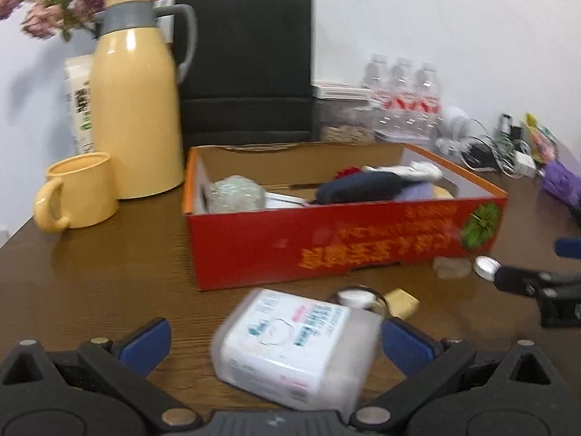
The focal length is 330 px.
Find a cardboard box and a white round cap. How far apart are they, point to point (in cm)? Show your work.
Cardboard box: at (238, 249), depth ≈ 25.4 cm
White round cap: at (354, 297), depth ≈ 24.5 cm
Difference in the image plane ≈ 9.6 cm
Depth difference = 25.4 - 24.5 = 0.9 cm
Distance = sqrt(difference in the image plane^2 + depth difference^2) = sqrt(9.6^2 + 0.9^2) = 9.6 cm
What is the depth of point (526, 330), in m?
0.21
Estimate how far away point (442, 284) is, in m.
0.28
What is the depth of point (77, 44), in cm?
53.6
